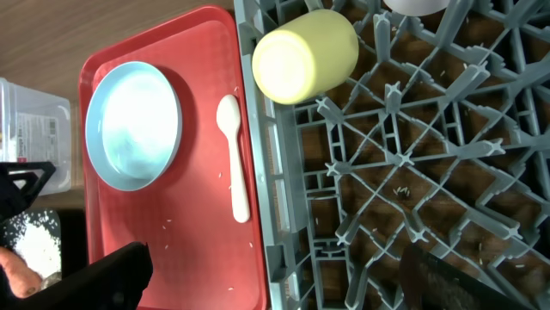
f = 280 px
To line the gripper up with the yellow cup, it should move 2.3 cm to the right and 5.2 cm up.
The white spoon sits 25.4 cm from the gripper's fingertips.
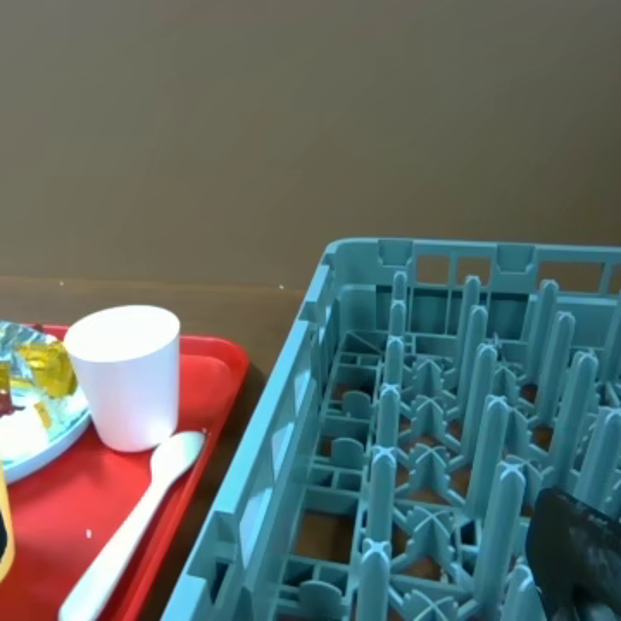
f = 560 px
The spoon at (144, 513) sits 25.8 cm from the gripper's fingertips.
